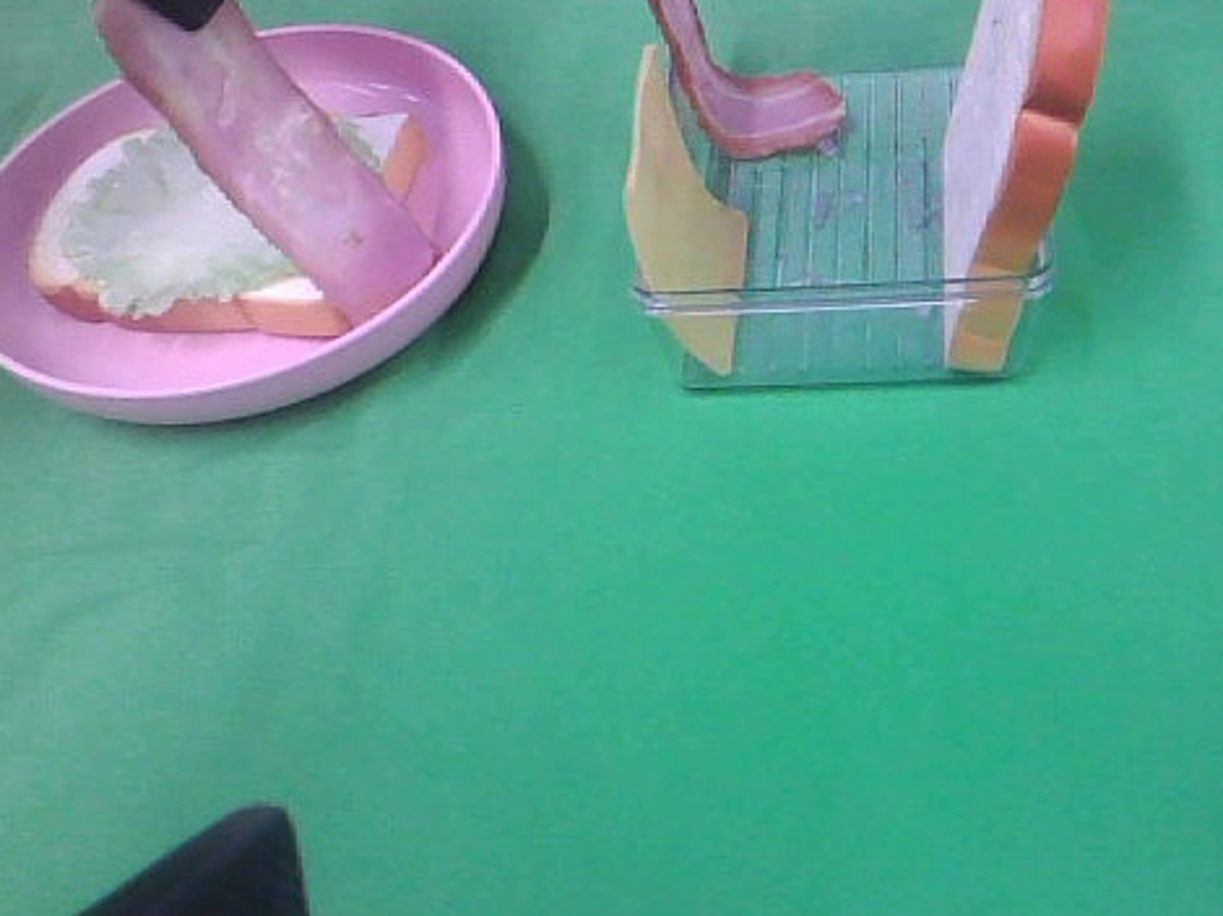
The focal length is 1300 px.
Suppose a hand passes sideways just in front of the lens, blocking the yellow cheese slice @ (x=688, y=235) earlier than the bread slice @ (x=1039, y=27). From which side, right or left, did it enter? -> Left
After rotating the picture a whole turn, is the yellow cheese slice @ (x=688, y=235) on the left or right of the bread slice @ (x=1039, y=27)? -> Left
